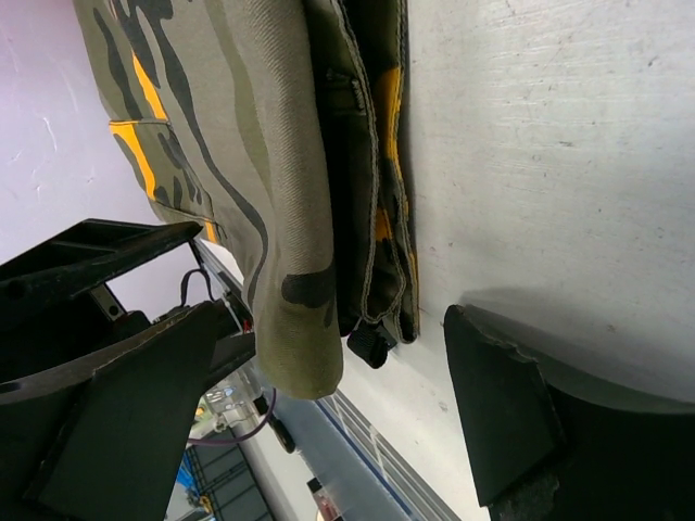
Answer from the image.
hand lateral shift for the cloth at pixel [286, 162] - left: 0.4 in
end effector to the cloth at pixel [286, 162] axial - 0.7 in
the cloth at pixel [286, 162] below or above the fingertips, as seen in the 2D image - above
